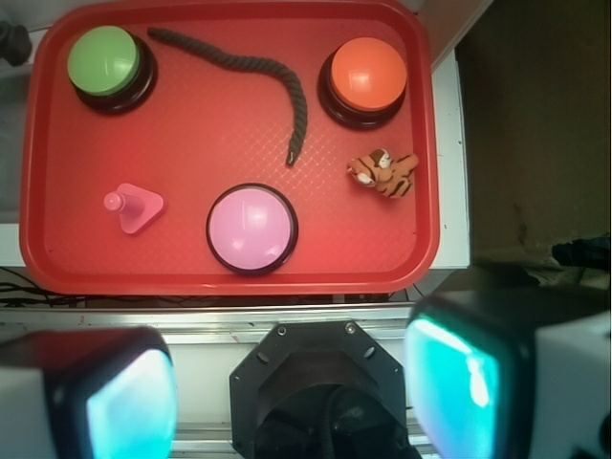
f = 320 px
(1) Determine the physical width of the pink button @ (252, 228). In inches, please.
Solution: approximately 3.1 in
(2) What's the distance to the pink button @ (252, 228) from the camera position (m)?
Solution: approximately 0.267 m
